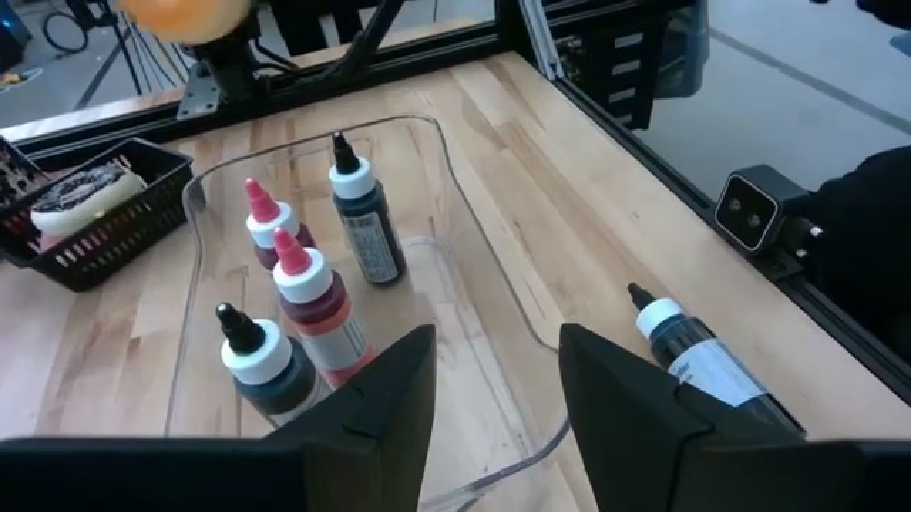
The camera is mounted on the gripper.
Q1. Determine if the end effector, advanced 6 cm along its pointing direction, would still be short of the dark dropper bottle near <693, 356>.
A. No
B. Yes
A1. B. Yes

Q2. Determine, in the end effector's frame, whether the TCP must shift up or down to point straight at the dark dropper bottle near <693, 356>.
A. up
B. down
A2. B. down

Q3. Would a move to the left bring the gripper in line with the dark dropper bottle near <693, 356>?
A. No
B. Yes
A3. A. No

